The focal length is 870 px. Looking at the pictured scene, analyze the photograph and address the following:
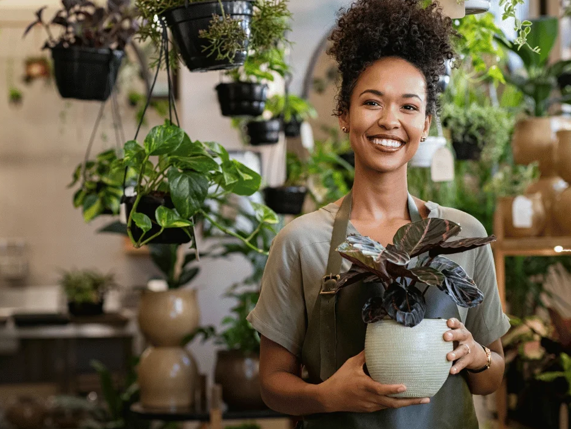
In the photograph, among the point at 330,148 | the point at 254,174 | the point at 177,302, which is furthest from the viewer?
the point at 330,148

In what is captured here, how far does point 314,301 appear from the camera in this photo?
1471 millimetres

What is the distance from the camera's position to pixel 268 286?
1486 mm

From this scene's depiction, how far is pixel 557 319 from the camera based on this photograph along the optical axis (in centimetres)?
281

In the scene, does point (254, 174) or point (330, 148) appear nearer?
point (254, 174)

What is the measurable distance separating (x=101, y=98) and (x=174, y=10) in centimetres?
68

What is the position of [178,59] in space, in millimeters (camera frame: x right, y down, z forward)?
(-277, -398, 2235)

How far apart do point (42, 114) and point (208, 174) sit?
688 centimetres

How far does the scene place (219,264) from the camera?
4.18m

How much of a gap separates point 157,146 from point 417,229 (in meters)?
0.83

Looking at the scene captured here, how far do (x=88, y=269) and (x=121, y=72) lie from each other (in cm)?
219

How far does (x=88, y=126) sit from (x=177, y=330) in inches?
221

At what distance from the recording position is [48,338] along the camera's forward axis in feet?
23.4

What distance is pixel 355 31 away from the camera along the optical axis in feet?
4.80

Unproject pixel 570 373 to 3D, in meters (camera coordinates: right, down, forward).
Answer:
(0.87, 0.49, 2.68)

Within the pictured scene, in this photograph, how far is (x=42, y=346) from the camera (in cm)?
716

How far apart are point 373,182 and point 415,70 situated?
0.65ft

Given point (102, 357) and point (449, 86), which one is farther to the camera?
point (102, 357)

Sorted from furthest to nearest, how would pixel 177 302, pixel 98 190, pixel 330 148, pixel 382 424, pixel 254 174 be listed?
1. pixel 330 148
2. pixel 177 302
3. pixel 98 190
4. pixel 254 174
5. pixel 382 424

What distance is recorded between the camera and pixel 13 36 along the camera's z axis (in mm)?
8387

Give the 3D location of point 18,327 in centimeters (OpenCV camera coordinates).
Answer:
(-223, 94, 714)

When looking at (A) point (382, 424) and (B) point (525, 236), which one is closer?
(A) point (382, 424)

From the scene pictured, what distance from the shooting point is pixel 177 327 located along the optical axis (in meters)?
3.22
